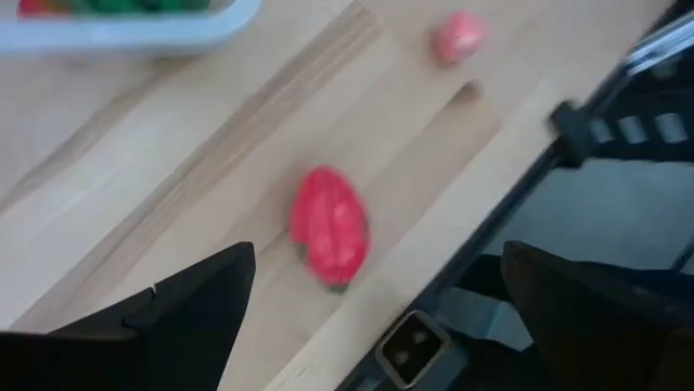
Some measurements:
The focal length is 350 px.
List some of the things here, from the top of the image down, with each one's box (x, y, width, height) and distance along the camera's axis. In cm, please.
- white plastic tray: [0, 0, 262, 54], 12.2 cm
- small pink toy: [434, 11, 52, 53], 22.0 cm
- red toy strawberry: [290, 166, 80, 124], 19.2 cm

